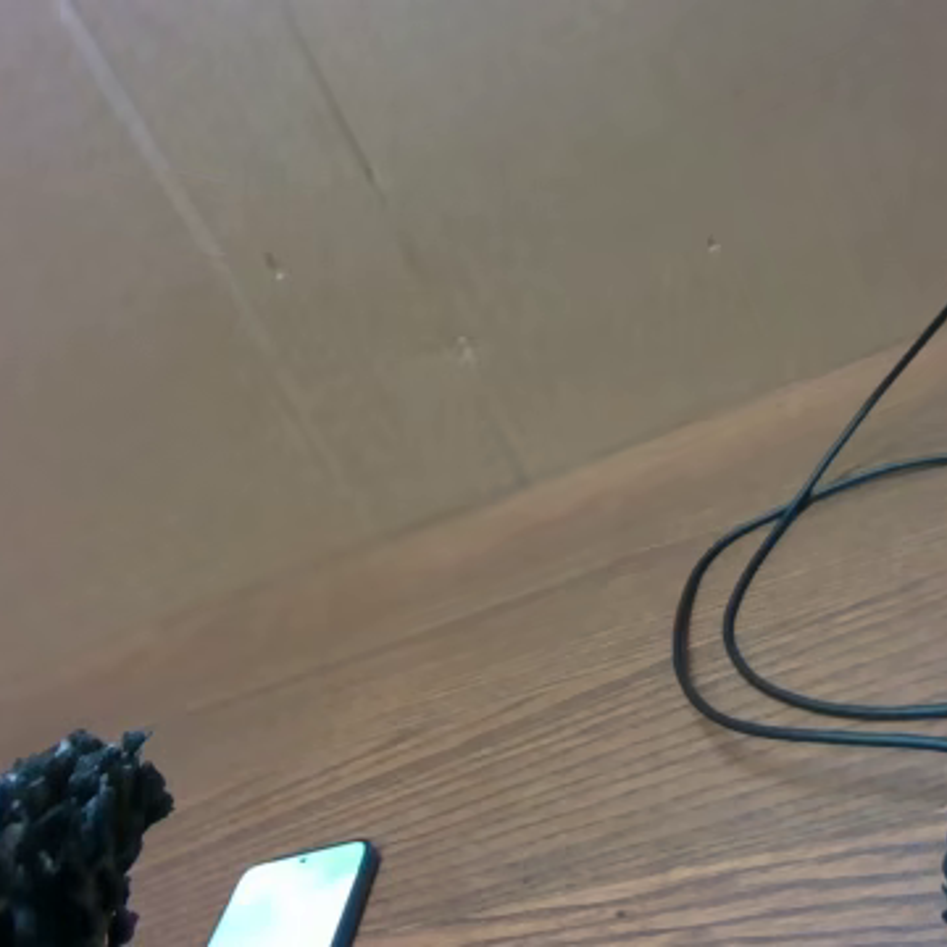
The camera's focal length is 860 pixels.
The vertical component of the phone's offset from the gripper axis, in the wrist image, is 25.7 centimetres down.
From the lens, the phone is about 37.6 centimetres away.
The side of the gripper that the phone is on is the left.
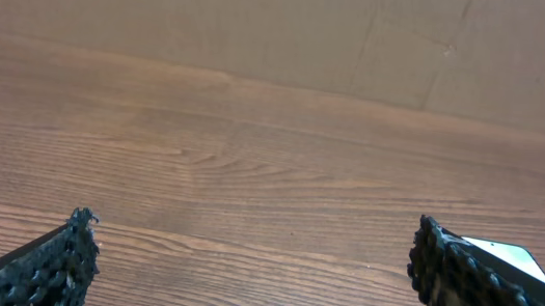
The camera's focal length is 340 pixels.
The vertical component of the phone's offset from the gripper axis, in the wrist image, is 20.0 centimetres down.
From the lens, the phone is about 33.8 centimetres away.
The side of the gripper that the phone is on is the right.
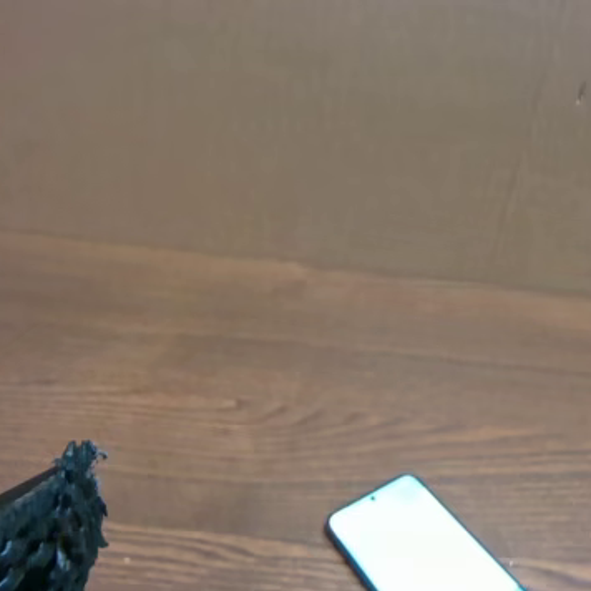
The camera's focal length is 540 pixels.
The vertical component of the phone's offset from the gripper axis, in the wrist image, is 21.2 centimetres down.
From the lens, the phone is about 32.6 centimetres away.
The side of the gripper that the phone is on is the right.
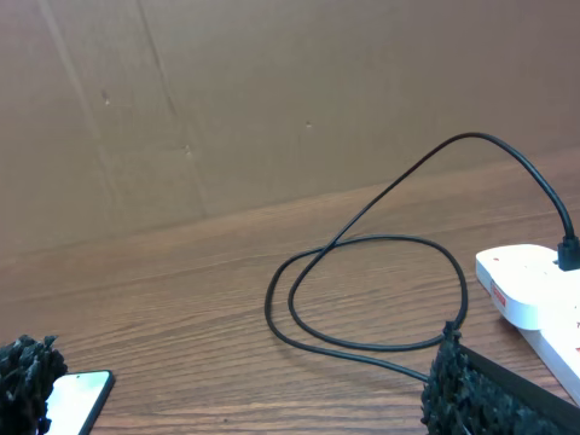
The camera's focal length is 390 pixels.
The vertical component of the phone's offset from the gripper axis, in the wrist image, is 22.8 centimetres down.
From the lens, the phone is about 36.5 centimetres away.
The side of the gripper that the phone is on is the left.
